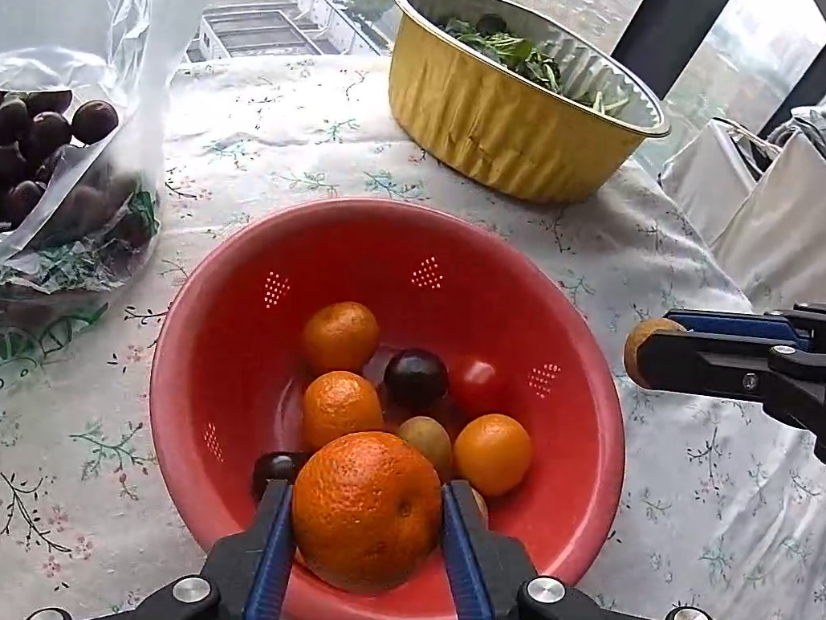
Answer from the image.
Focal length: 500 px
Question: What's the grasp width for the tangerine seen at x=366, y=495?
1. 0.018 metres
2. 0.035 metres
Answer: 2. 0.035 metres

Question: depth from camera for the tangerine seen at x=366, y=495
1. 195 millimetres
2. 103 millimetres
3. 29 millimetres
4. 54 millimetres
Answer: 2. 103 millimetres

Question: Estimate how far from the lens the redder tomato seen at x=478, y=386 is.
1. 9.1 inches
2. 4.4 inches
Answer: 1. 9.1 inches

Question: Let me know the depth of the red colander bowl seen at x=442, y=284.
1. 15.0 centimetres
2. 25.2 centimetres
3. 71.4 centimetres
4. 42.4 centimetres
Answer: 2. 25.2 centimetres

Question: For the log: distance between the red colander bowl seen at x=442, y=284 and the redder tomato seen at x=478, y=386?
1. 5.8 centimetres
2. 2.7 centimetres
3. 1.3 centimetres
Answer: 1. 5.8 centimetres

